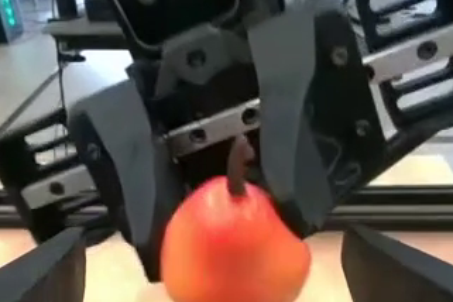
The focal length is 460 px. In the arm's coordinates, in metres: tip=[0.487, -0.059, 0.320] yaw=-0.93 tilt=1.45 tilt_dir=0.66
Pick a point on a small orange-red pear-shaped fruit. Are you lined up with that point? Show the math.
Small orange-red pear-shaped fruit: pixel (233, 256)
Spot straight below the gripper: below the picture
Gap right in the picture: about 0.004 m
Gap up in the picture: about -0.020 m (measured in the arm's xy plane; from this camera angle, the point appears above the landing spot)
Picture right, in the arm's axes = (cos(yaw), sin(yaw)) = (cos(-0.93), sin(-0.93)) = (0.598, -0.802)
Picture up, in the arm's axes = (-sin(yaw), cos(yaw)) = (0.802, 0.598)
Move = gap right * picture right + gap up * picture up = 0.004 * (0.598, -0.802) + (-0.020) * (0.802, 0.598) = (-0.014, -0.015) m
Target = tip + move = (0.487, -0.059) + (-0.014, -0.015) = (0.473, -0.074) m
Length of the move = sqrt((-0.014)^2 + (-0.015)^2) = 0.021 m
Lined up (within 0.02 m)? 0.021 >= 0.02, so no
